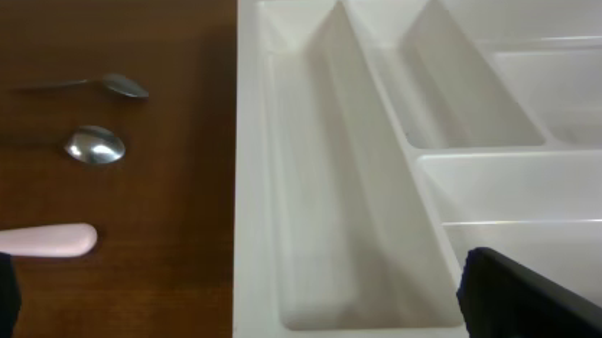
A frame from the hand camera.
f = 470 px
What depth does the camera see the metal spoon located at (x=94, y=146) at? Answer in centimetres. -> 32.7cm.
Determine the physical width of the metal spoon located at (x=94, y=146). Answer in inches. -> 1.0in.
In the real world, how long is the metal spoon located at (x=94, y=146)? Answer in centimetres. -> 4.0cm.
